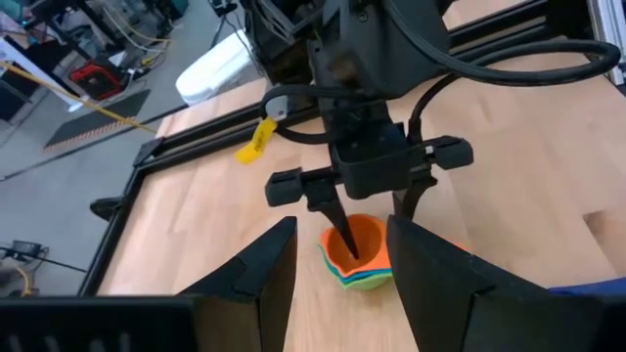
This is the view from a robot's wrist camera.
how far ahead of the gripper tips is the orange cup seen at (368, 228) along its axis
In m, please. 0.179 metres
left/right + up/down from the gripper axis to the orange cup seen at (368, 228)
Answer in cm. 4.1 centimetres to the right, then 9.6 centimetres down
